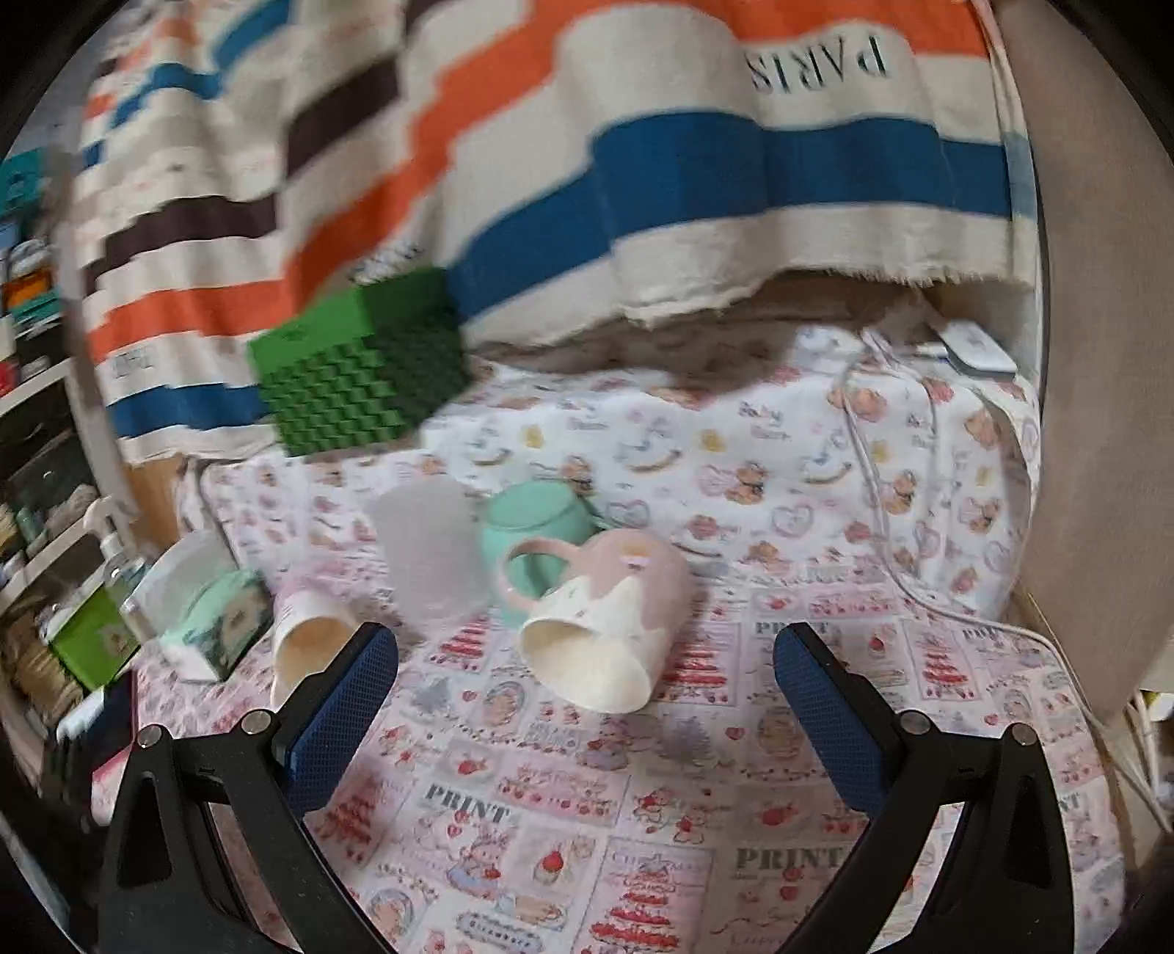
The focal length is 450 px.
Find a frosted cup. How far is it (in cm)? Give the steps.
Position in the image: (425, 528)
Endpoints: (410, 482), (455, 625)
Apparent span = √((455 − 410)² + (625 − 482)²) = 150 px
True span ≈ 12.5 cm
Distance = focal length × true span ÷ apparent span = 450 × 12.5 ÷ 150 = 37.5 cm
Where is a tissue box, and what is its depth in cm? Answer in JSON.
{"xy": [230, 614], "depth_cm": 33.9}
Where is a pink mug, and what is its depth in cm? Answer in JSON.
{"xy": [588, 654], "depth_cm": 28.8}
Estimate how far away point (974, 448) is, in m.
0.251
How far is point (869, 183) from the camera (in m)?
0.205
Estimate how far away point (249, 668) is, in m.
0.319
